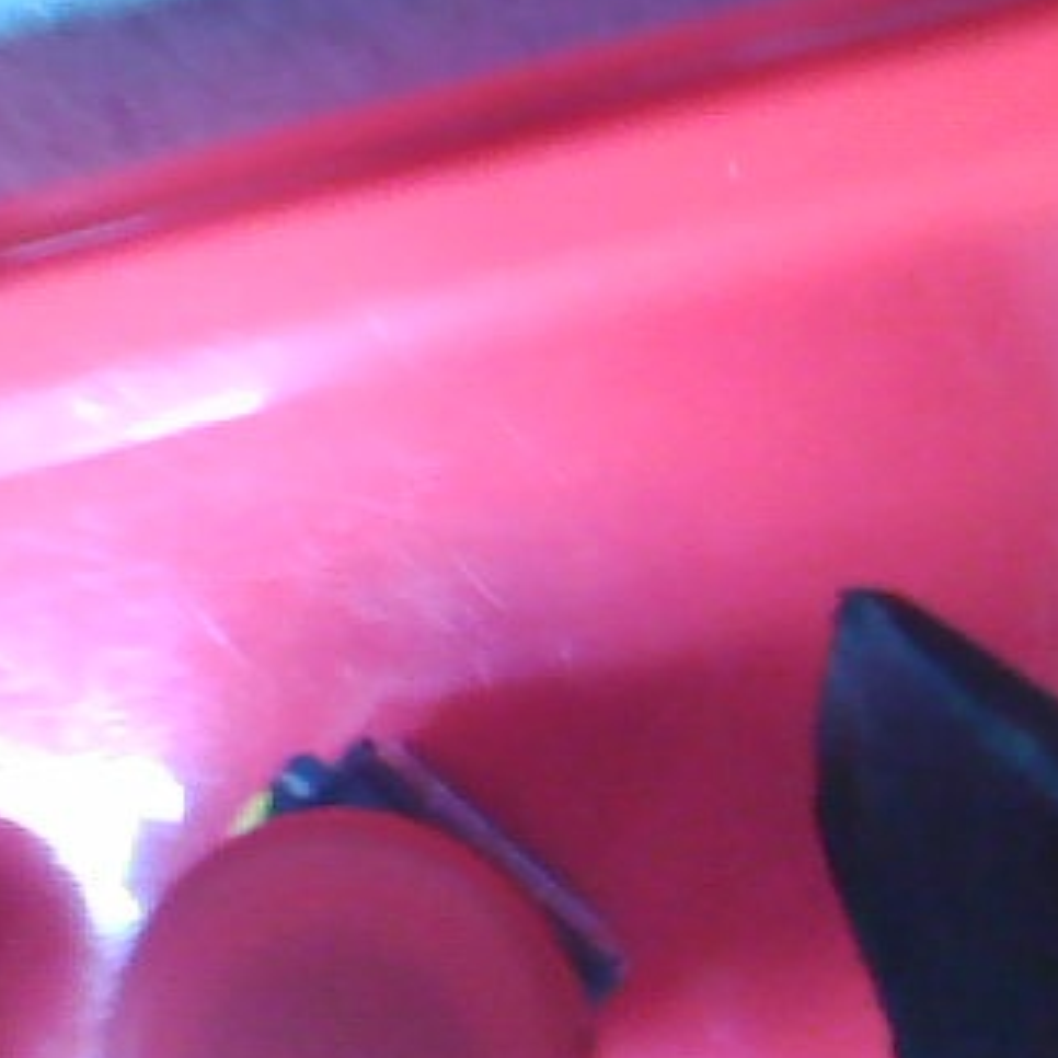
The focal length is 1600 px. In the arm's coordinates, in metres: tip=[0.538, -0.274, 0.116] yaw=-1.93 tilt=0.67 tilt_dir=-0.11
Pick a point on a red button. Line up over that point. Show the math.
Red button: at (349, 977)
Going straight down, the gripper lands at: (431, 745)
Gap right in the image ≈ 0.003 m
Gap up in the image ≈ -0.016 m
Image right, in the arm's axes = (cos(yaw), sin(yaw)) = (cos(-1.93), sin(-1.93)) = (-0.352, -0.936)
Image up, in the arm's axes = (-sin(yaw), cos(yaw)) = (0.936, -0.352)
Move = gap right · image right + gap up · image up = 0.003 · (-0.352, -0.936) + (-0.016) · (0.936, -0.352) = (-0.016, 0.003) m
Goal = tip + move = (0.538, -0.274) + (-0.016, 0.003) = (0.522, -0.271) m
Length of the move = √((-0.016)² + 0.003²) = 0.016 m
Lined up to begin with (within 0.02 m)? 0.016 < 0.02, so yes
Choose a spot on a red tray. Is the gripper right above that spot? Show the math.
Red tray: at (547, 402)
Going straight down, the gripper lands at: (431, 745)
Gap right in the image ≈ 0.017 m
Gap up in the image ≈ 0.041 m
Image right, in the arm's axes = (cos(yaw), sin(yaw)) = (cos(-1.93), sin(-1.93)) = (-0.352, -0.936)
Image up, in the arm's axes = (-sin(yaw), cos(yaw)) = (0.936, -0.352)
Move = gap right · image right + gap up · image up = 0.017 · (-0.352, -0.936) + 0.041 · (0.936, -0.352) = (0.032, -0.030) m
Goal = tip + move = (0.538, -0.274) + (0.032, -0.030) = (0.570, -0.304) m
Length of the move = √(0.032² + (-0.030)²) = 0.044 m
Lined up (within 0.02 m)? 0.044 ≥ 0.02, so no
